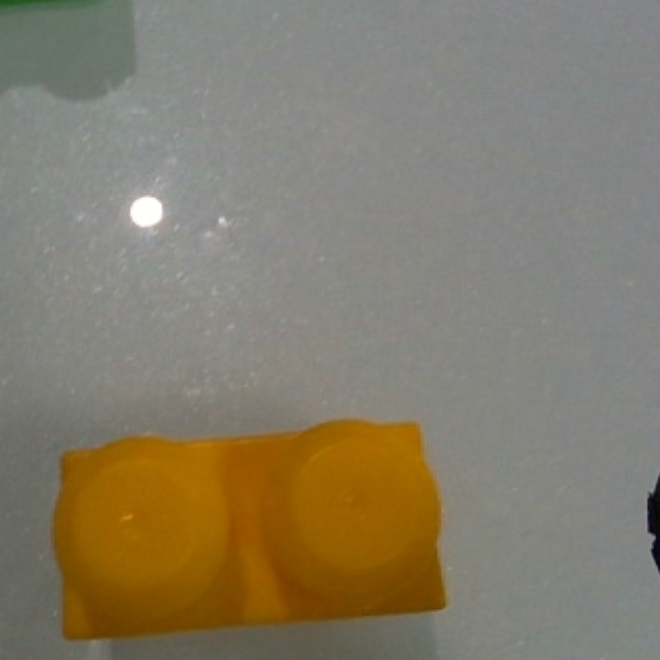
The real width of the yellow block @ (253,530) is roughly 1.2 inches.
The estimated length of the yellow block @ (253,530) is 2.4 inches.
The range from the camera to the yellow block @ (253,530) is 5.4 inches.
